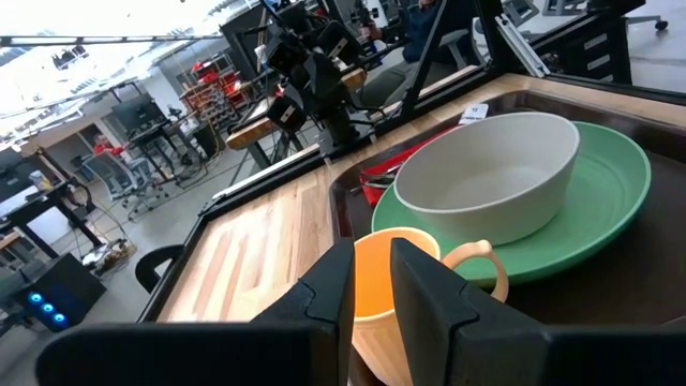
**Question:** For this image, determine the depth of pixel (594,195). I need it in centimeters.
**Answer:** Looks like 30.3 cm.

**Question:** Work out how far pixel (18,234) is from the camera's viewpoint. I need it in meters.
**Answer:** The camera is 3.370 m from pixel (18,234).

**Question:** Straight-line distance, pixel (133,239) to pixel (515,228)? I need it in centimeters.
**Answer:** About 449.7 cm.

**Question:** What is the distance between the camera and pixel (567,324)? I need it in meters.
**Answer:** Close to 0.233 m.

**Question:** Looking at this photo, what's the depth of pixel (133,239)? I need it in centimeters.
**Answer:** Its depth is about 395.0 cm.

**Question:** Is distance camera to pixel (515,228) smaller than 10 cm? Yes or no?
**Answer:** No

